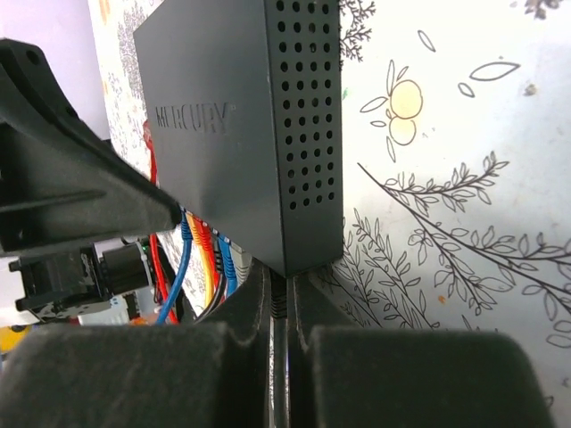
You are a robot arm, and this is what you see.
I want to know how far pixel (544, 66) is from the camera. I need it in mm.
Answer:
Around 63 mm
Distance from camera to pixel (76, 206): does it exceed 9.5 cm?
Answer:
Yes
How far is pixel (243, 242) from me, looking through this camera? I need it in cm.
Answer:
Around 13.9 cm
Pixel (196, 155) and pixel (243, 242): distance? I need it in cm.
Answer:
Around 4.9 cm
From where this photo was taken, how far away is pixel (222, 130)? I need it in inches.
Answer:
Around 5.1 in
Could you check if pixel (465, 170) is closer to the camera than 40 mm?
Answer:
No
